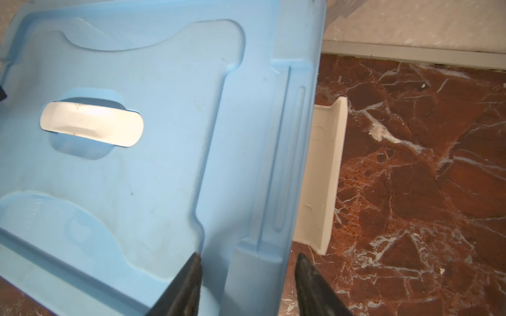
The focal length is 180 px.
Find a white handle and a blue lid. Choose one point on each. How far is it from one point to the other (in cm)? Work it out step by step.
White handle: at (115, 126), depth ~ 13.1 cm
Blue lid: at (109, 213), depth ~ 12.1 cm
Gap across the image ~ 5.7 cm
Depth gap = 13.1 - 12.1 = 1.0 cm
Total distance = sqrt(gap across the image**2 + depth gap**2) = sqrt(5.7**2 + 1.0**2) = 5.8 cm
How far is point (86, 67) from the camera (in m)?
0.154
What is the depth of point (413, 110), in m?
0.239
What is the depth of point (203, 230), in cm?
9.8
